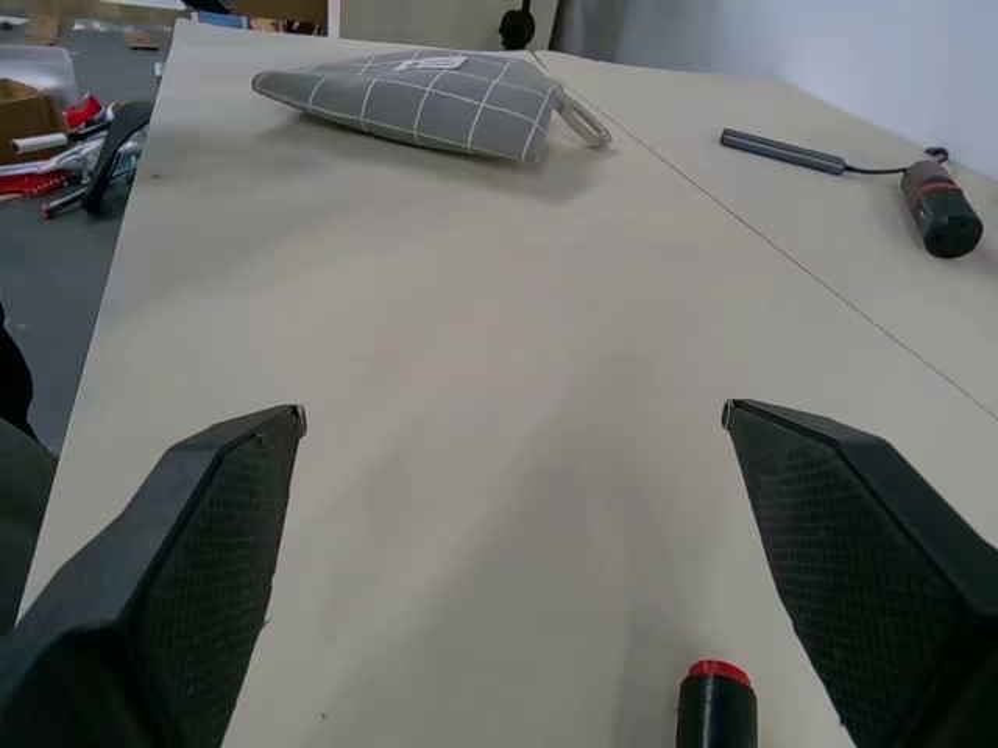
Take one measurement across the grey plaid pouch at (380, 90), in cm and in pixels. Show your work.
Actual size: about 26.4 cm
Edges: (258, 74), (594, 119)
Apparent size = sqrt((594 - 258)^2 + (119 - 74)^2) = 339 px
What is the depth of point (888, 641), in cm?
6.4
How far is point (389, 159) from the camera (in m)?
0.455
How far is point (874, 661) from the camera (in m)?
0.066
